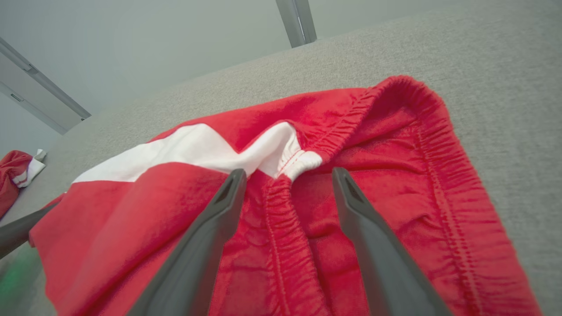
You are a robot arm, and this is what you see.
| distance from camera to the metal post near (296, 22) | 53 cm. |
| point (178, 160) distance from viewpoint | 12 cm. |
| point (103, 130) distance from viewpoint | 34 cm. |
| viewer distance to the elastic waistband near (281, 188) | 11 cm. |
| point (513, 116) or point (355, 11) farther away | Point (355, 11). |
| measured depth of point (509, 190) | 9 cm. |
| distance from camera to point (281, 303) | 8 cm. |
